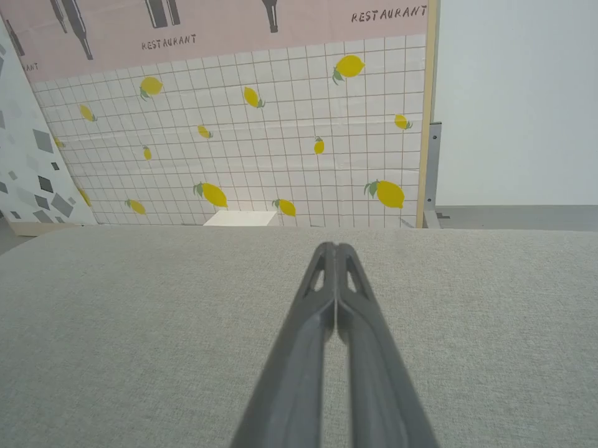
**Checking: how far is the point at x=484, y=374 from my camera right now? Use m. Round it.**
0.21 m

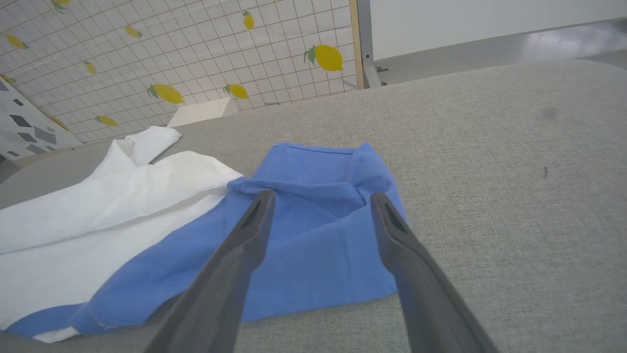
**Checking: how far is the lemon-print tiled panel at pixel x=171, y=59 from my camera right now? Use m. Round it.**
0.74 m

